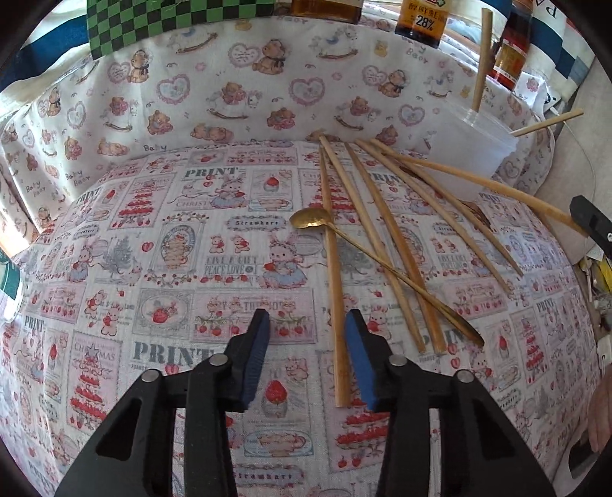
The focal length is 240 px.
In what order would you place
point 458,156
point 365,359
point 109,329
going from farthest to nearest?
1. point 458,156
2. point 109,329
3. point 365,359

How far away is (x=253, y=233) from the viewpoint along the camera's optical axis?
6.53 inches

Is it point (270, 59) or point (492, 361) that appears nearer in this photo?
point (492, 361)

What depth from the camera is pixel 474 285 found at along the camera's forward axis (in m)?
0.159

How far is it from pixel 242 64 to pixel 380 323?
0.242 meters

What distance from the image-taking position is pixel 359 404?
10.7 cm

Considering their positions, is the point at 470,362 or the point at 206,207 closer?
the point at 470,362

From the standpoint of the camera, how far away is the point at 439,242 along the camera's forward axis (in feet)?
0.595

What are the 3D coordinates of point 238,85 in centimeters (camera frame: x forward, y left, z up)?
(17.5, 6.4, 16.2)

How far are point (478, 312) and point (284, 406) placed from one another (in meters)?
0.158

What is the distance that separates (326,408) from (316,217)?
12.6 centimetres

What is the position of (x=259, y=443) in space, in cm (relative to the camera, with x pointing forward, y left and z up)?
(9.0, 2.3, -9.7)

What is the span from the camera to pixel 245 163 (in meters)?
0.215

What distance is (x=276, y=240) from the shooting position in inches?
6.48

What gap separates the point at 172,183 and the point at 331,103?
0.180m

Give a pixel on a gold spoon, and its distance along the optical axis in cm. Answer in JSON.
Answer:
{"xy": [310, 220], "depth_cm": 16.9}

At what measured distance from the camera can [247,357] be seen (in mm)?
80

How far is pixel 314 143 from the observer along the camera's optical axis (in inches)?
9.70
